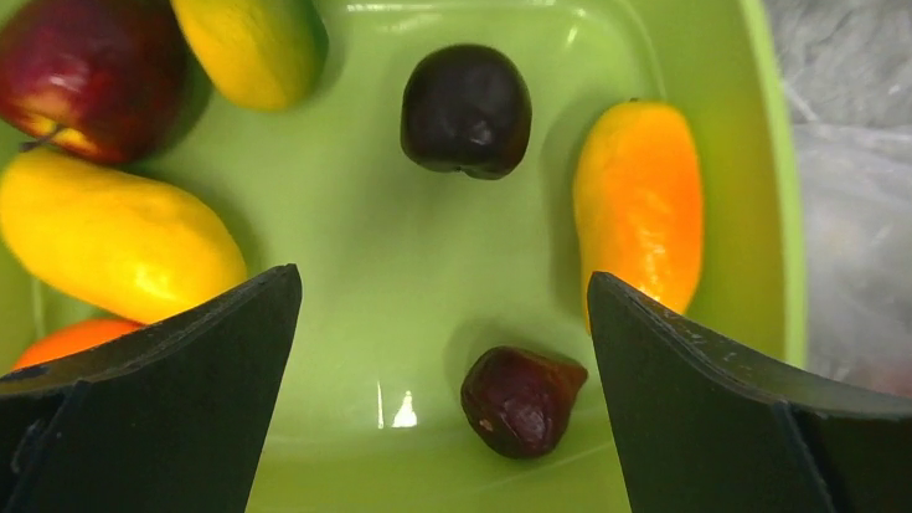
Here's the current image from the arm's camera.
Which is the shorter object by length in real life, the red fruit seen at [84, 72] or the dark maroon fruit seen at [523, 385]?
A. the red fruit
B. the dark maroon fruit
B.
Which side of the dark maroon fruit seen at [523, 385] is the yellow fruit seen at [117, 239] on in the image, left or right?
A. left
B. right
A.
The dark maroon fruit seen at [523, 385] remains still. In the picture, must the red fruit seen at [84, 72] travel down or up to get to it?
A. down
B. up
A.
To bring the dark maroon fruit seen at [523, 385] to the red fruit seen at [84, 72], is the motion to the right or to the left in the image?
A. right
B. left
B.
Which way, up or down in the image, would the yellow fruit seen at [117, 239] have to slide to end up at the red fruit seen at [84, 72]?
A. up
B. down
A.
